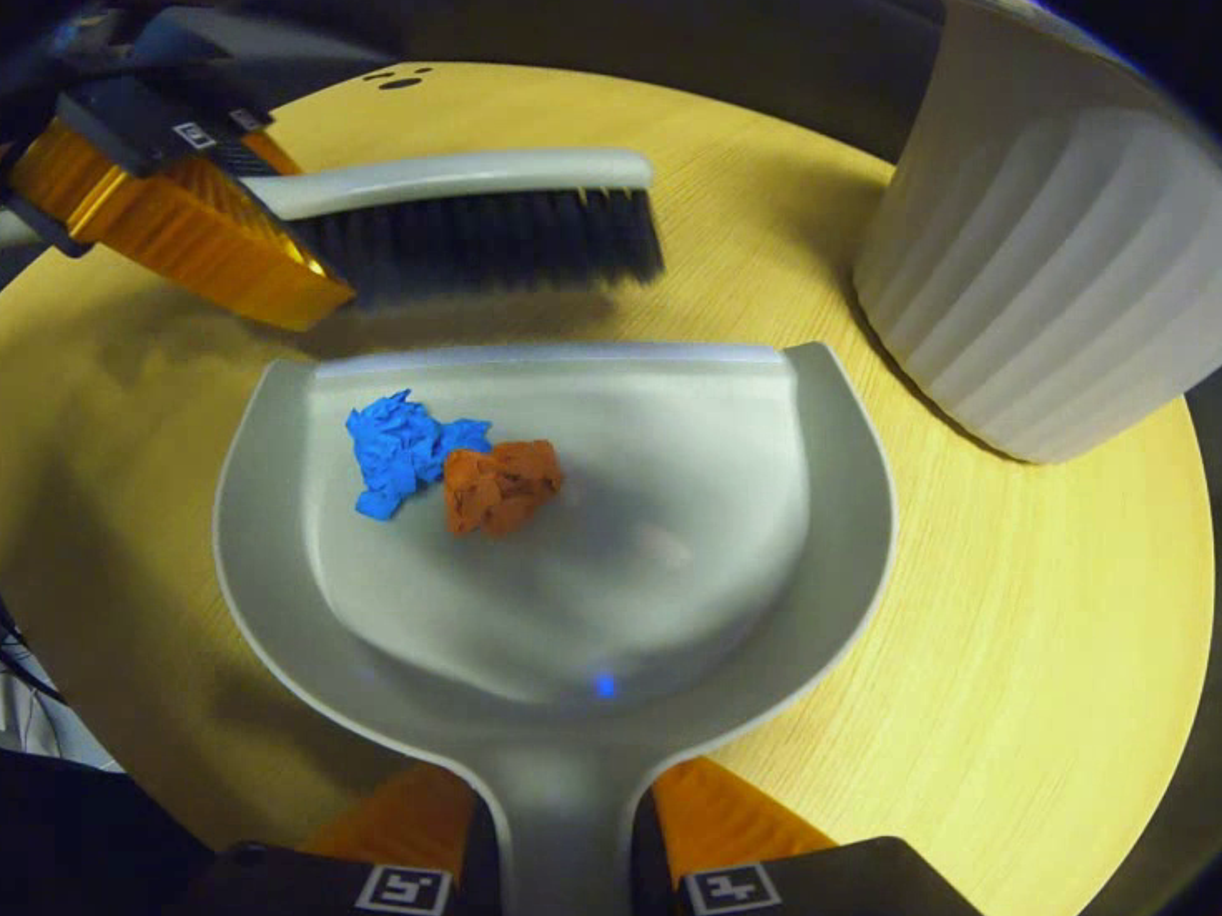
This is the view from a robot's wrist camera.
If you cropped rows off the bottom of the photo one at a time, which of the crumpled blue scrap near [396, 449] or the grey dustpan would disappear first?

the grey dustpan

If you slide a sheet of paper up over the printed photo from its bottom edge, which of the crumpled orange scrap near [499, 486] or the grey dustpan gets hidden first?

the grey dustpan

